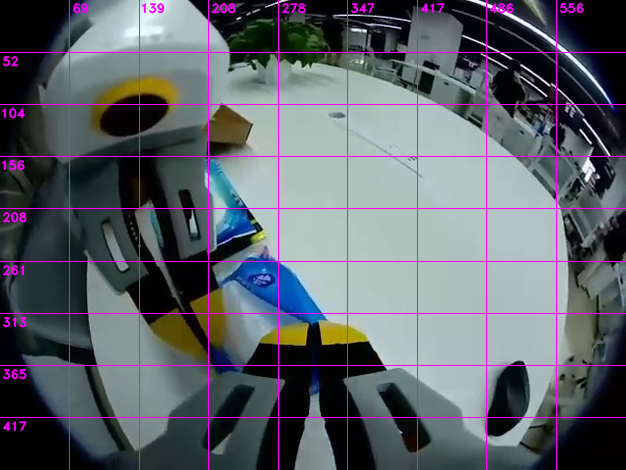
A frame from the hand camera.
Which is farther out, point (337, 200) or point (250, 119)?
point (250, 119)
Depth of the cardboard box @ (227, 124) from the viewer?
0.274 metres
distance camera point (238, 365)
0.108 metres
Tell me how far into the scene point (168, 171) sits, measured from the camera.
0.082 metres
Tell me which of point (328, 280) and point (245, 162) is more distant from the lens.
point (245, 162)
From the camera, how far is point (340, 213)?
0.250 metres
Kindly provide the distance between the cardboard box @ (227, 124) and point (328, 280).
0.274 metres
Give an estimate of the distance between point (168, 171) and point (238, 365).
0.124 metres
